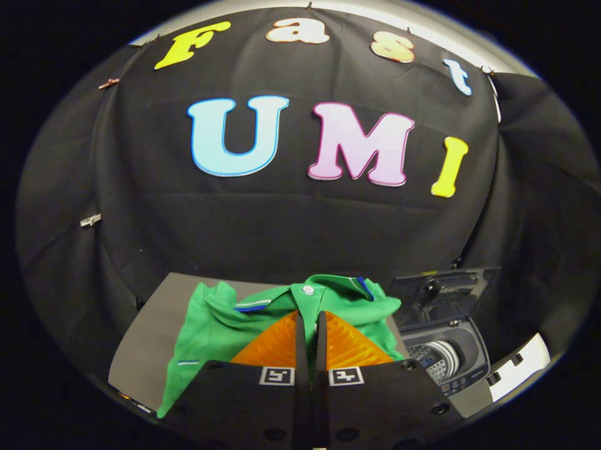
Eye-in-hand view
> Tell me how far into the scene pixel (218, 158) sits, measured from the camera. (Unit: cm) Tell me briefly.
That's 56.0 centimetres.
> Of the two, pixel (466, 219) and pixel (293, 166), which one is farther back? Tell me briefly.
I'd go with pixel (466, 219).
> Does pixel (267, 251) sit beyond the 40 centimetres mark from the camera?
yep
